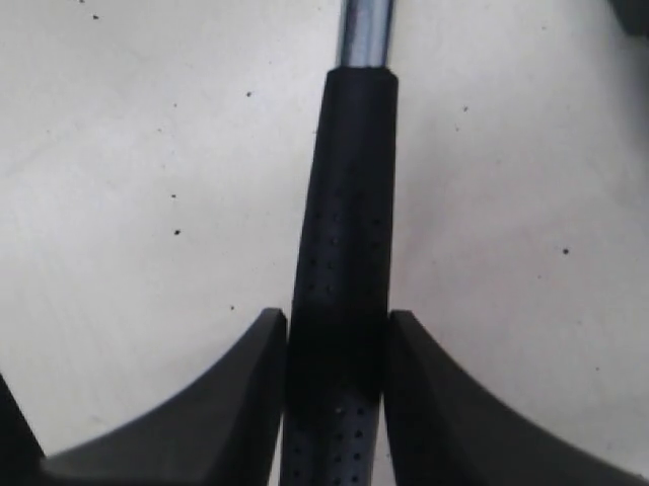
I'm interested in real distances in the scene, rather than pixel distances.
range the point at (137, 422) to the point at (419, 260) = 4.0 inches
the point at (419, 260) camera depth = 6.0 inches
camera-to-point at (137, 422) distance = 2.7 inches
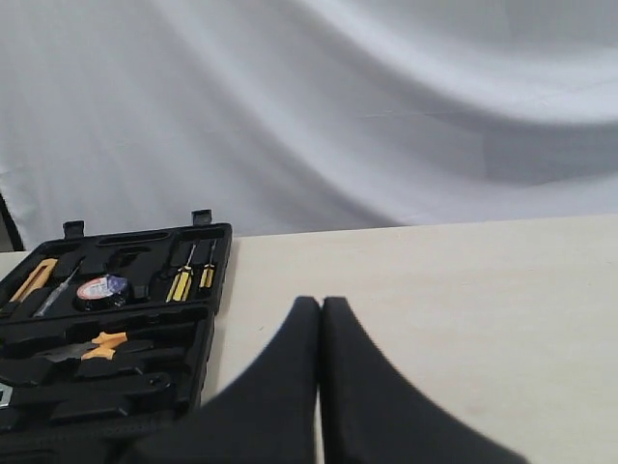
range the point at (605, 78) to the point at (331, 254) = 28.5 inches
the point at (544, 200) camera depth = 41.9 inches
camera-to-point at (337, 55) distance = 38.9 inches
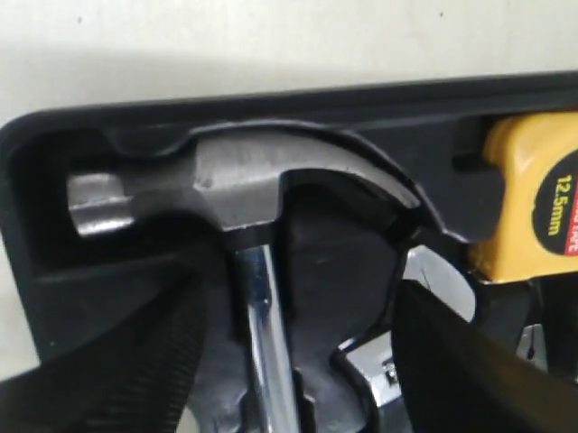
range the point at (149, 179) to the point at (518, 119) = 4.5 inches
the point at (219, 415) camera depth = 5.5 inches
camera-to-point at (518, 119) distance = 5.6 inches
